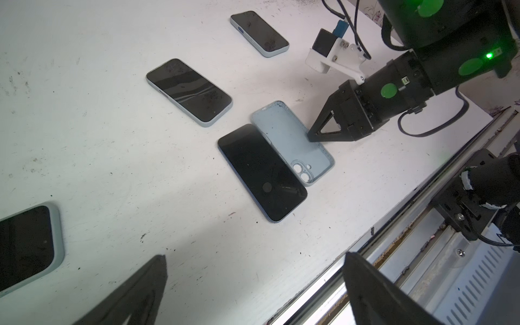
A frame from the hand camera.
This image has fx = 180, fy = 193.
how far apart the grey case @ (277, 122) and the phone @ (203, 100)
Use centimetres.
about 13.2 cm
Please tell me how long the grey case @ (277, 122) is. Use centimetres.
about 15.2 cm
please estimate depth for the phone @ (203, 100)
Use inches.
about 12.2 in
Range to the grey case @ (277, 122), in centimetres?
about 32.5 cm
